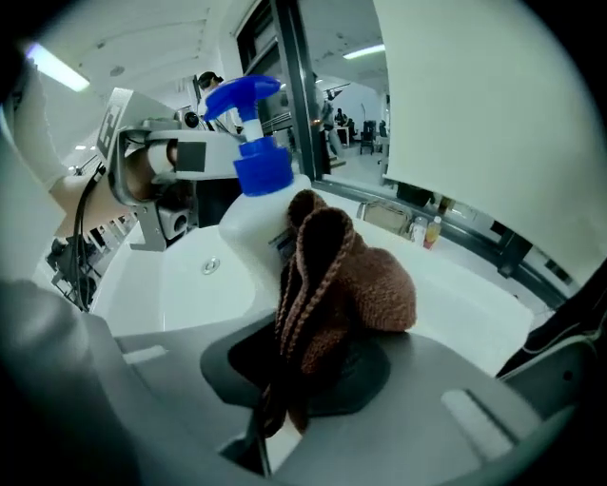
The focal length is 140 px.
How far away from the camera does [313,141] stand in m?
1.178

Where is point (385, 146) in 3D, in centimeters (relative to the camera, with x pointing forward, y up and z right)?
(141.3, 117.6, 101.7)

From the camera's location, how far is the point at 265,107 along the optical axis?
1.396 m

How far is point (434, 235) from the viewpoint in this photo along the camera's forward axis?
1.736ft

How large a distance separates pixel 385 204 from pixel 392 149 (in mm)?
293

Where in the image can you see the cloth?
(333, 282)

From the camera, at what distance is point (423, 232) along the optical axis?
0.555m

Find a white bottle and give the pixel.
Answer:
(248,220)

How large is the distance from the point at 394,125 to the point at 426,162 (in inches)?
9.18

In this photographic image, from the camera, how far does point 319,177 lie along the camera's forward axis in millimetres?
1417

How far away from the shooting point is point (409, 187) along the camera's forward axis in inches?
35.00

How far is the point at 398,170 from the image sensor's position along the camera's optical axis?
614mm

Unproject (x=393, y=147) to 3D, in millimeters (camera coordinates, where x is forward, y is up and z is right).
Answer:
(566, 474, 453)

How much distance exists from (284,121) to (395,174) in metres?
1.194

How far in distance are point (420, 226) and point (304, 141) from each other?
3.839 feet

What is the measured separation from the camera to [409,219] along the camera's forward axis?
61.3cm
